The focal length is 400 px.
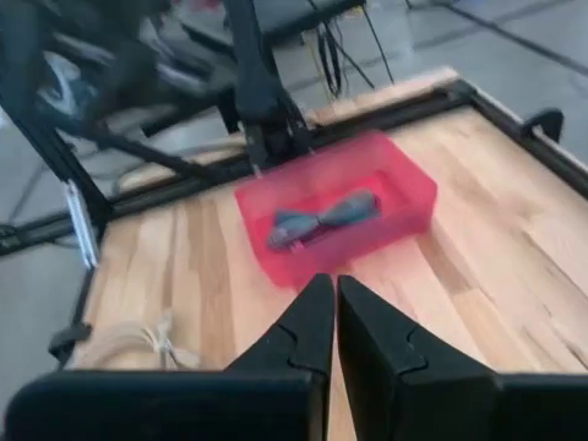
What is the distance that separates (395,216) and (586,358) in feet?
0.804

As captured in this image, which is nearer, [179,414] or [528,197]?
[179,414]

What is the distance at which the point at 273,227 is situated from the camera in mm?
622

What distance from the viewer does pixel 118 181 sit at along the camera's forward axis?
84.0 cm

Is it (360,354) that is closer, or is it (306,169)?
(360,354)

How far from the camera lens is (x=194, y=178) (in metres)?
0.767

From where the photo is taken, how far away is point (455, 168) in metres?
0.630

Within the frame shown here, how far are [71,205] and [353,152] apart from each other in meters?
0.490

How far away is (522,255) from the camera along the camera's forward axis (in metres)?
0.484

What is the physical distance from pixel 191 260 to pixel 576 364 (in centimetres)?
50.7

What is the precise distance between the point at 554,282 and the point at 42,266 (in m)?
2.418

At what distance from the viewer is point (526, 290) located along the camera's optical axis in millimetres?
449

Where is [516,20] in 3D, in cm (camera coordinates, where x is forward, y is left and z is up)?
(312.9, -176.4, 158.8)

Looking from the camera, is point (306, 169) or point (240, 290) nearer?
point (240, 290)

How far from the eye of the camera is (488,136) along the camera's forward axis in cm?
66.8

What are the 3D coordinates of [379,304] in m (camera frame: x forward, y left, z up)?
(0.085, -0.018, -0.018)

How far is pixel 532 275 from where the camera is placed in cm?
46.1

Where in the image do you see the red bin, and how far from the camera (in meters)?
(401, 184), 0.618 meters
